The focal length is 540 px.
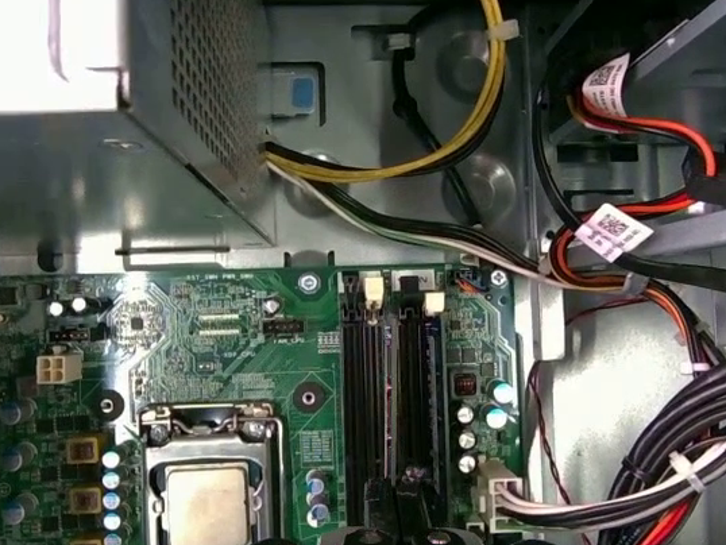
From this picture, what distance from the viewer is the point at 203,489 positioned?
0.626 ft

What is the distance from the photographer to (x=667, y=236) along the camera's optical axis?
0.424 ft

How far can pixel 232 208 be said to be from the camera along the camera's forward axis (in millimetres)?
131

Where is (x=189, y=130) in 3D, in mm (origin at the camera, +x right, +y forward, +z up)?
(-29, 91, 24)

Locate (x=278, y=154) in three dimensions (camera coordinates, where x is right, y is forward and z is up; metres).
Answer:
(-0.030, 0.191, 0.042)

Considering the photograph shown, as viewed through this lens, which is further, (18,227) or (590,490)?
(590,490)

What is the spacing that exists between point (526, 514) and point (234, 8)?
0.172m

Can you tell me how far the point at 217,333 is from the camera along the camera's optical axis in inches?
7.90

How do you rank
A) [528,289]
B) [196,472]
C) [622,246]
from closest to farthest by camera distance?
[622,246], [196,472], [528,289]

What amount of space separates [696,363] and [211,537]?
0.176m

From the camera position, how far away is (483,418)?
0.645ft

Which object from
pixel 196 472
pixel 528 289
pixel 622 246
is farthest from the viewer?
pixel 528 289

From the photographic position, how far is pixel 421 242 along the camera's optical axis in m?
0.204

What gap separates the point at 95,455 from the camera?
0.617 ft

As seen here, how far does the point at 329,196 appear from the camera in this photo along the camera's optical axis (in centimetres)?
19.5

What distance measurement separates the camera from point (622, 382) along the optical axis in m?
0.223

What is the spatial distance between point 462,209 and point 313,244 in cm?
6.2

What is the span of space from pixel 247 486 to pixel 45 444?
0.078 m

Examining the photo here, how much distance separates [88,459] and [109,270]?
70 mm

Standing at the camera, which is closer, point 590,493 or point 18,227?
point 18,227

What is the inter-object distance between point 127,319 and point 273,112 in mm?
98

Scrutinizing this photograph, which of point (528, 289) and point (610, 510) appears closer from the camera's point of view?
point (610, 510)

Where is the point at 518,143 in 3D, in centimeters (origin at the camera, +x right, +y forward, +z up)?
(6.4, 22.2, 5.3)
